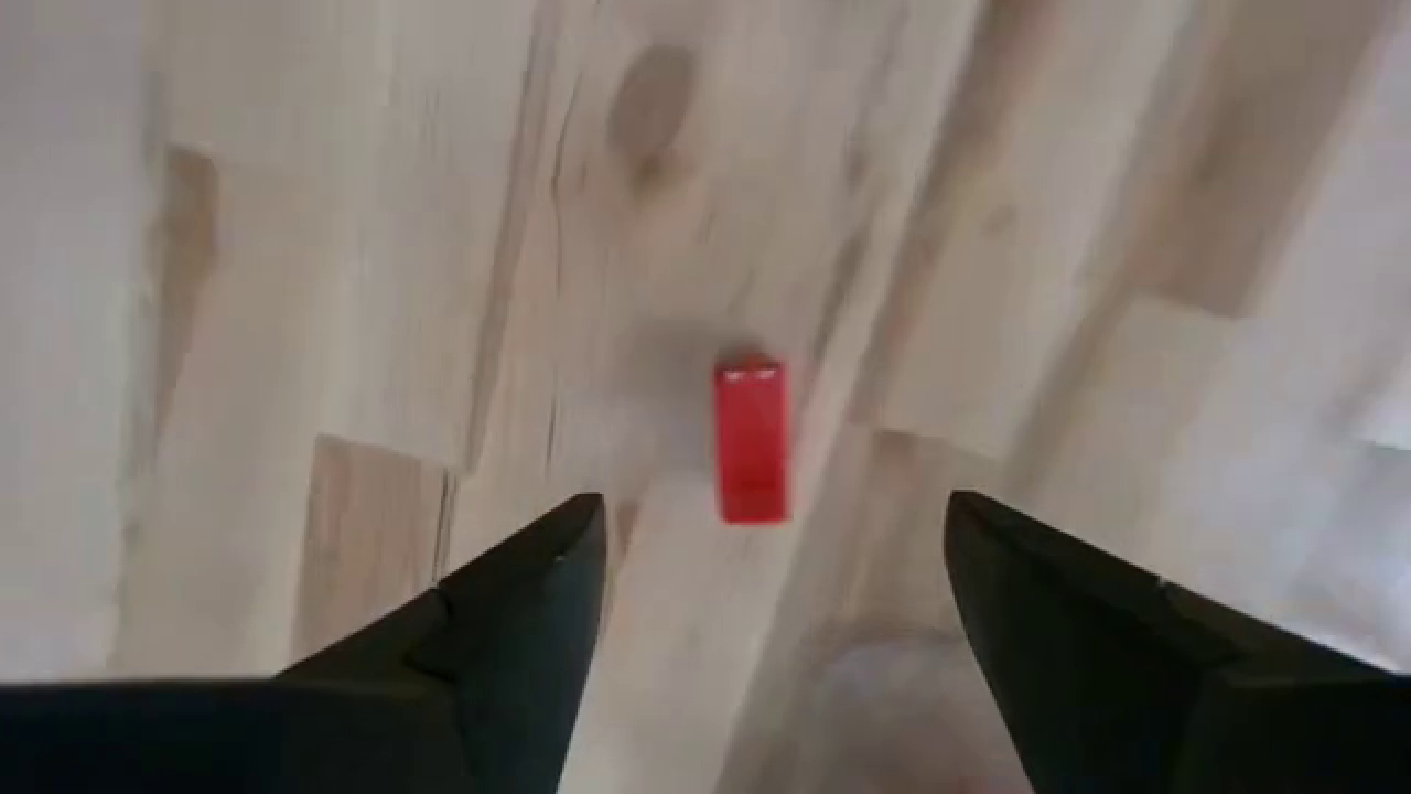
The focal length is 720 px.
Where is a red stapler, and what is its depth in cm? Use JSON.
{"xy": [750, 440], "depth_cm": 16.5}
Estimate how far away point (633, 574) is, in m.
0.195
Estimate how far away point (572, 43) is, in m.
0.160
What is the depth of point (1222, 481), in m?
0.184
